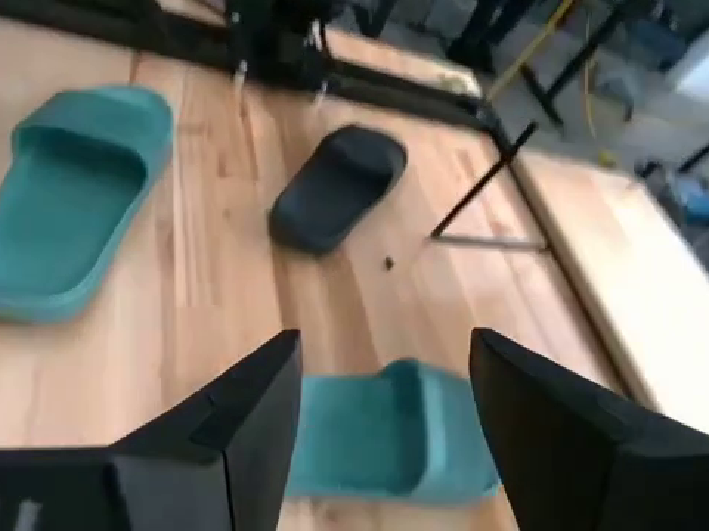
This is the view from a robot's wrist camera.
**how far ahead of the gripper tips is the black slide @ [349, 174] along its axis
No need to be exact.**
446 mm.

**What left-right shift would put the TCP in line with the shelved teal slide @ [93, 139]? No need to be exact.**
Left by 214 mm.

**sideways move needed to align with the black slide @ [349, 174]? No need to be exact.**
Left by 8 mm.

